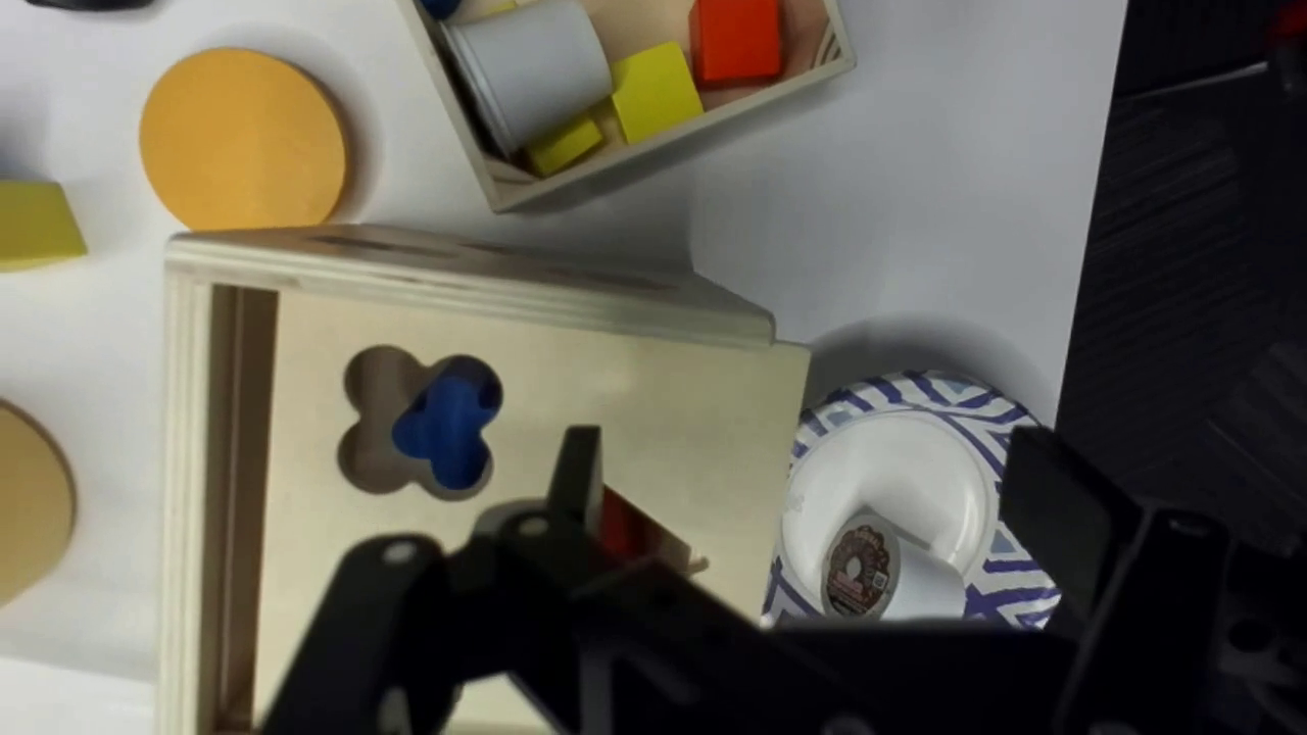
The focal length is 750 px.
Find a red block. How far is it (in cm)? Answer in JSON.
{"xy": [737, 54], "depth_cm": 26.9}
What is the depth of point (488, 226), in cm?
30.2
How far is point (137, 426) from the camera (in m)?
0.30
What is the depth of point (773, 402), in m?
0.18
